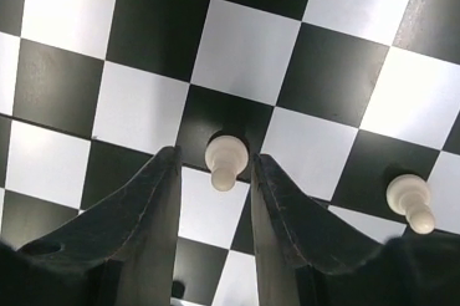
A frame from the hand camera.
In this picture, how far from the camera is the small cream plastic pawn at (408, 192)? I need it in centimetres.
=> 17.4 cm
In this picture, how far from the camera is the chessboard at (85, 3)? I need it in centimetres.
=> 16.8 cm
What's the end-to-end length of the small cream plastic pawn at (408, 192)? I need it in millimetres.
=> 22 mm
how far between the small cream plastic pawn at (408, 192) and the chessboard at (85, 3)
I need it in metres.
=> 0.132 m
